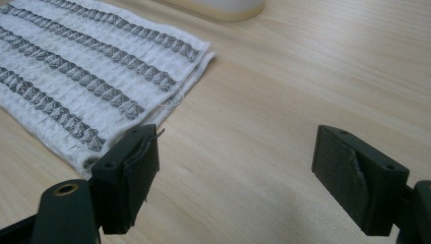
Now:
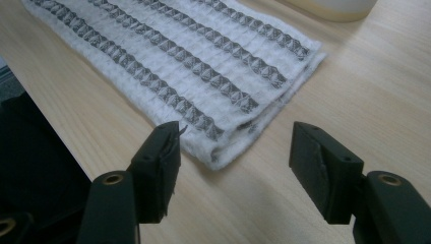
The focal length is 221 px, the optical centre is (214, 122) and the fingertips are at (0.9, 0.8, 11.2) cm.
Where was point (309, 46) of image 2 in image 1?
[200, 47]
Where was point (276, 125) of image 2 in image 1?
[167, 127]
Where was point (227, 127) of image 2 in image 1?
[109, 136]
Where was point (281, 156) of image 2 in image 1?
[174, 159]
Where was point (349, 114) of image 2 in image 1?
[236, 105]
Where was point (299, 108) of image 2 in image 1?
[189, 107]
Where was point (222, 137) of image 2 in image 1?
[104, 147]
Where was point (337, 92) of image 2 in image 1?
[227, 86]
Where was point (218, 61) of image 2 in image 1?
[113, 75]
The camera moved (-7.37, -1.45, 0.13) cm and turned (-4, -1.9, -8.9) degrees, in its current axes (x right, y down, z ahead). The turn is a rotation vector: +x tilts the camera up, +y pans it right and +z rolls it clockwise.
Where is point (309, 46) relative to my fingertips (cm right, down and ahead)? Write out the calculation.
Same point in image 1: (200, 47)
Lens distortion: small
Without the rotation = (200, 47) rotated by (4, 1.9, 8.9) degrees = (220, 29)
Shift in x = 220 − 309 = -89 px
Pixels from centre = 220 − 214 = 6 px
Depth = (focal length × move right − pixels from centre × move ahead) ÷ shift = (221 × (-7.37) − 6 × 0.13) ÷ (-89) = (-1628.77 − 0.78) ÷ (-89) = -1629.55 ÷ (-89) = 18.3 cm
Right of the camera = (x − centre x) × depth ÷ focal length = (309 − 214) × 18.3 ÷ 221 = 7.9 cm
Down from the camera = (y − centre y) × depth ÷ focal length = (46 − 122) × 18.3 ÷ 221 = -6.3 cm
Offset = (right, down, depth) − fingertips = (7.9, -6.3, 18.3) − (0.9, 0.8, 11.2) = (7.0, -7.1, 7.1) cm
Would the fingertips close on that exact spot? no
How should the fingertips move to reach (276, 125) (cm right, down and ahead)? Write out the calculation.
Same point in image 1: (167, 127)
Lens distortion: small
Without the rotation = (167, 127) rotated by (4, 1.9, 8.9) degrees = (175, 105)
Shift in x = 175 − 276 = -101 px
Pixels from centre = 175 − 214 = -39 px
Depth = (focal length × move right − pixels from centre × move ahead) ÷ shift = (221 × (-7.37) − (-39) × 0.13) ÷ (-101) = (-1628.77 − (-5.07)) ÷ (-101) = -1623.7 ÷ (-101) = 16.1 cm
Right of the camera = (x − centre x) × depth ÷ focal length = (276 − 214) × 16.1 ÷ 221 = 4.5 cm
Down from the camera = (y − centre y) × depth ÷ focal length = (125 − 122) × 16.1 ÷ 221 = 0.2 cm
Offset = (right, down, depth) − fingertips = (4.5, 0.2, 16.1) − (0.9, 0.8, 11.2) = (3.6, -0.6, 4.9) cm
Would the fingertips close on that exact spot? no
